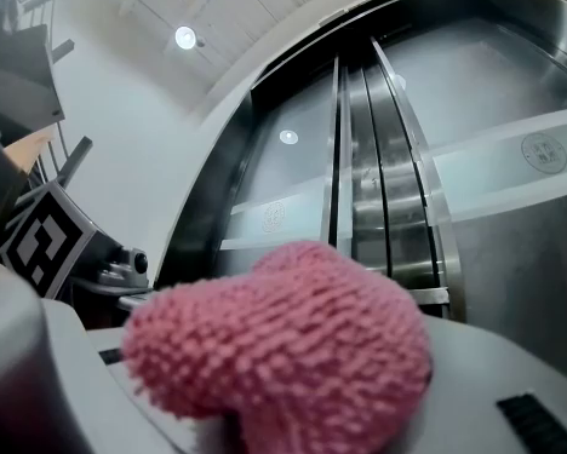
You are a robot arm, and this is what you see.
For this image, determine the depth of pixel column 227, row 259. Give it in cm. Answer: about 86.5 cm
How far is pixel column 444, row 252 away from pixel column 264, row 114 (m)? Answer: about 1.573 m
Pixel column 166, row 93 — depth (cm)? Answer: about 343.1 cm
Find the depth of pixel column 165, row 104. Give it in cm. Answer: about 344.0 cm
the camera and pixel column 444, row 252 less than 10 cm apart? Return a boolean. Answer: false
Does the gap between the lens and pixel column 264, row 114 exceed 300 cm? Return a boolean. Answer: false
